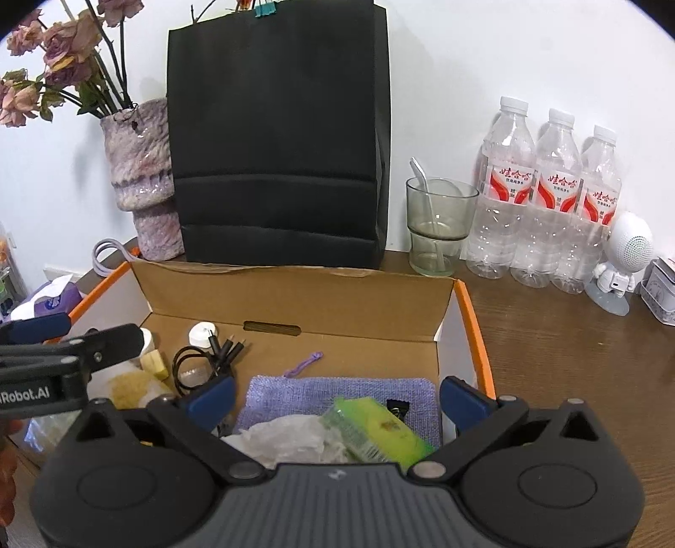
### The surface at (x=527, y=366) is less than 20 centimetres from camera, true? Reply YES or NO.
NO.

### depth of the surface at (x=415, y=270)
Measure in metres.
0.39 metres.

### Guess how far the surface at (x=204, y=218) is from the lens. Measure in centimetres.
35 centimetres.

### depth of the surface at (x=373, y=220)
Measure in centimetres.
30 centimetres.

